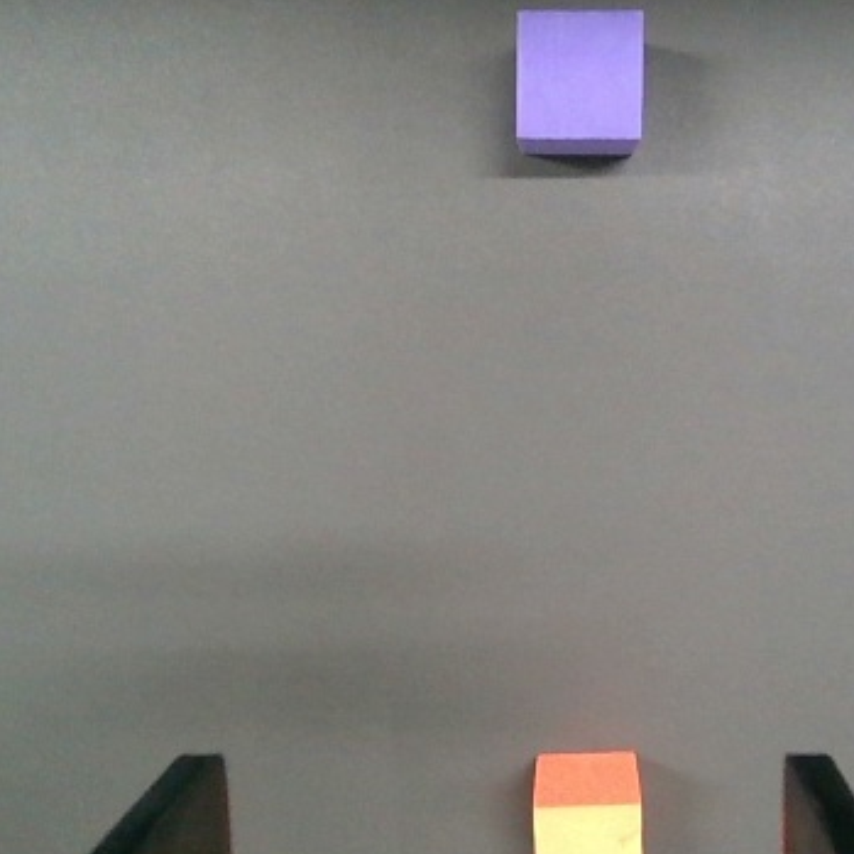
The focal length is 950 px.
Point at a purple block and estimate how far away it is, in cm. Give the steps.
Position in the image: (578, 57)
Endpoints: (517, 83), (642, 83)
Span in pixels = 642 - 517 = 125 px
Actual span ≈ 6.1 cm
Depth = focal length × actual span / span in pixels = 950 × 6.1 / 125 = 46.4 cm
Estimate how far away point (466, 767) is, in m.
0.584
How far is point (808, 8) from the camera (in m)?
0.504
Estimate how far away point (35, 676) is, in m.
0.578
